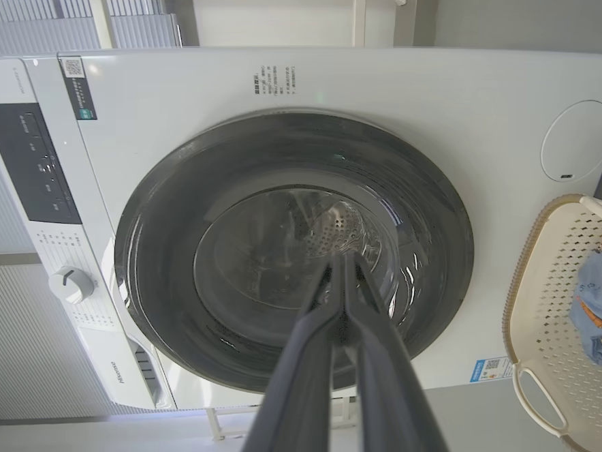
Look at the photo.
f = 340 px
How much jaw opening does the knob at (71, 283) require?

5.2 cm

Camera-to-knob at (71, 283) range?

43.3 cm

